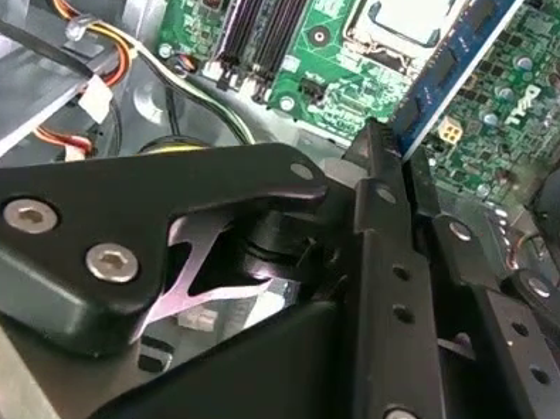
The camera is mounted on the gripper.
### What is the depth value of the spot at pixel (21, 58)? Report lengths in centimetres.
25.9 cm.

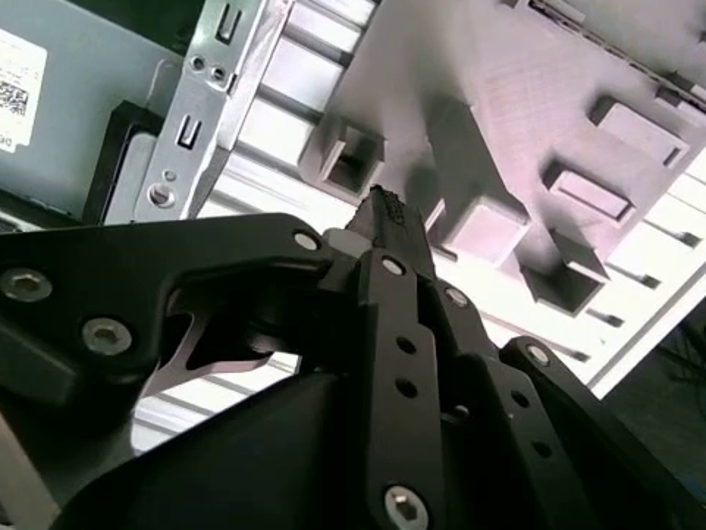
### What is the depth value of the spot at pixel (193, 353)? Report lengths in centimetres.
10.4 cm.

